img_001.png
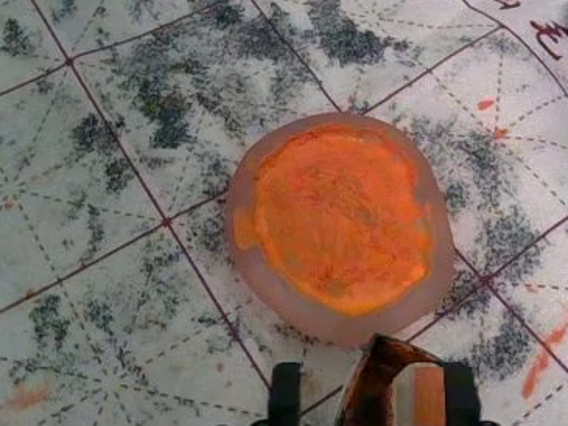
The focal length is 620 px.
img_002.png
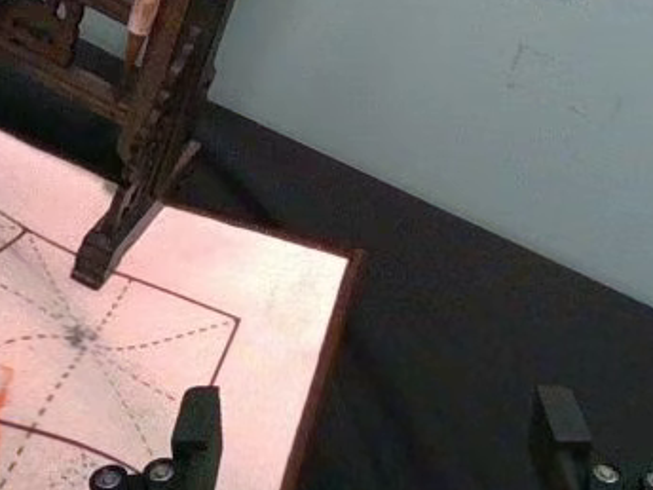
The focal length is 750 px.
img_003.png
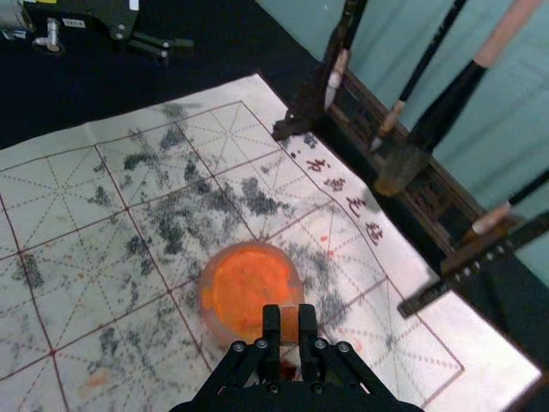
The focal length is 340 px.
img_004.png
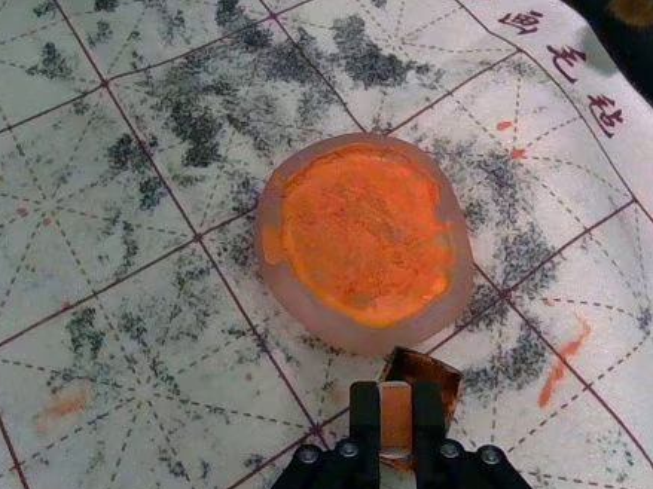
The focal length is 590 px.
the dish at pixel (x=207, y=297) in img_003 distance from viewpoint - 28.4cm
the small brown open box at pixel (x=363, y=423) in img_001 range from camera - 20.3cm
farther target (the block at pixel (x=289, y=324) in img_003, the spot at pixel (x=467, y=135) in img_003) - the spot at pixel (x=467, y=135) in img_003
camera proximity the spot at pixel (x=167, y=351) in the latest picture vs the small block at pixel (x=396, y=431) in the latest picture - the small block at pixel (x=396, y=431) in the latest picture
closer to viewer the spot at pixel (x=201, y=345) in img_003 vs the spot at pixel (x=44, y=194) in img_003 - the spot at pixel (x=201, y=345) in img_003
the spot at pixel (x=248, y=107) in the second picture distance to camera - 42.2cm
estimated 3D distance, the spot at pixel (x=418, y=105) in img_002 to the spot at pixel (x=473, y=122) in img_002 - 3.1cm
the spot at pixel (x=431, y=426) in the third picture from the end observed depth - 31.4cm
